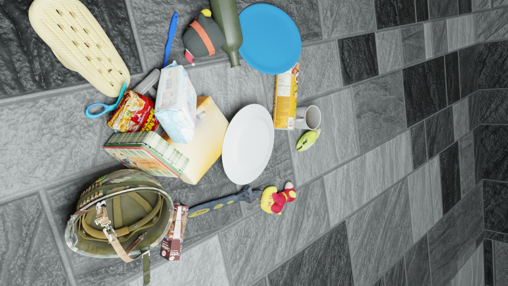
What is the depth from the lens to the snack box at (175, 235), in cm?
95.8
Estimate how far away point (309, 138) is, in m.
1.240
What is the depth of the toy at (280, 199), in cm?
119.8
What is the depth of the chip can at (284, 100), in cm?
117.5
